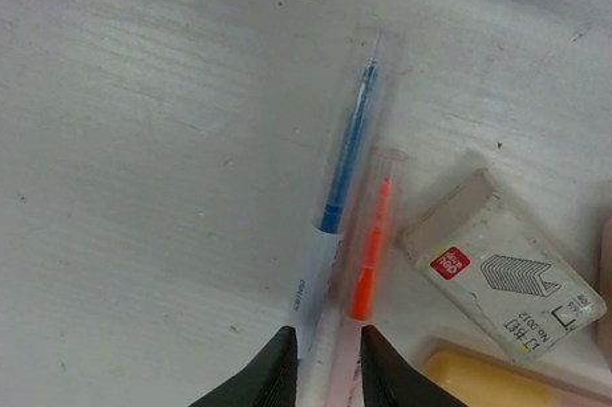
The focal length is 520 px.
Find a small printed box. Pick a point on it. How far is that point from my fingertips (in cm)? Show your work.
Where the fingertips would meet: pixel (328, 329), depth ≈ 14.9 cm
Small printed box: pixel (474, 245), depth ≈ 13.6 cm
Forward = object depth - fingertip depth = 13.6 - 14.9 = -1.3 cm
Right of the fingertips ≈ 3.8 cm
Down from the fingertips ≈ -2.3 cm
Straight-line distance = sqrt(forward^2 + right^2 + down^2) = sqrt((-1.3)^2 + 3.8^2 + (-2.3)^2) = 4.6 cm
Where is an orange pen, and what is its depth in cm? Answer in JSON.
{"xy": [373, 224], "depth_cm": 14.9}
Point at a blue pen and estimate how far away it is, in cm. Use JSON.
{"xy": [327, 231], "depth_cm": 14.7}
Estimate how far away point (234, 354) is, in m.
0.181
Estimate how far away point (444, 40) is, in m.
0.124
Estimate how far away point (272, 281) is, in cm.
16.3
